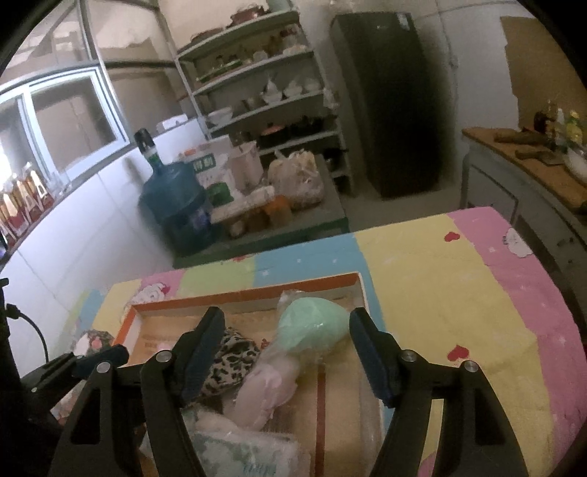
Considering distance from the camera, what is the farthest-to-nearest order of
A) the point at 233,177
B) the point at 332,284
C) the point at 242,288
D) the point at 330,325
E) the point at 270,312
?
the point at 233,177, the point at 242,288, the point at 270,312, the point at 332,284, the point at 330,325

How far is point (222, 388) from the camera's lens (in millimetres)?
130

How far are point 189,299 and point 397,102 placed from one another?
166.0cm

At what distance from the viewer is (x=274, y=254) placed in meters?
0.296

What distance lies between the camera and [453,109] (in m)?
1.069

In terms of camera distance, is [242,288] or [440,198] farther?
[440,198]

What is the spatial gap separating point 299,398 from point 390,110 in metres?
1.670

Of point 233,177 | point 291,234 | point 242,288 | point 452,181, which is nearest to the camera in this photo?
point 242,288

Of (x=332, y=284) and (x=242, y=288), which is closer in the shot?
(x=332, y=284)

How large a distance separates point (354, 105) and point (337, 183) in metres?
0.721

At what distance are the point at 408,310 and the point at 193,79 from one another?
6.684 ft

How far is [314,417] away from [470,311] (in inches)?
6.12

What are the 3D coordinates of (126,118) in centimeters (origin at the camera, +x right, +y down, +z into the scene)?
(-85.2, -69.3, 80.2)

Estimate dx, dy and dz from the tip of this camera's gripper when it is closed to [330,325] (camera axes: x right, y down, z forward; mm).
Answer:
(26, 13, 14)

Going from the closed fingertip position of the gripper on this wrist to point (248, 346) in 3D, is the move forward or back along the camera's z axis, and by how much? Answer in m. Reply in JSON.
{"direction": "forward", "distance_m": 0.029}

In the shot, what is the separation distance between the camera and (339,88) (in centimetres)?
146.6

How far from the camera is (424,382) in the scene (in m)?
0.057

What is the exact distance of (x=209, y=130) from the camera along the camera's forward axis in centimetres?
150.9

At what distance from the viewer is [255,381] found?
0.408 ft

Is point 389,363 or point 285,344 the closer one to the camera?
point 389,363

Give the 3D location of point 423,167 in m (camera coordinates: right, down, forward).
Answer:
(1.064, -0.661, 1.466)

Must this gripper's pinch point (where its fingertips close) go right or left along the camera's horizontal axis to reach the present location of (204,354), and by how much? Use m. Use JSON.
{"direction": "left", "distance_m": 0.037}

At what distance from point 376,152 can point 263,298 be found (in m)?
1.583

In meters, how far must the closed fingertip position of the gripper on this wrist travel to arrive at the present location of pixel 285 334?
0.030

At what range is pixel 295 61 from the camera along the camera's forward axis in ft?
4.439

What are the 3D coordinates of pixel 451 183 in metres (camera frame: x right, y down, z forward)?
(1.373, -0.569, 1.489)

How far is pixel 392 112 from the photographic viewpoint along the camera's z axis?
1226 millimetres
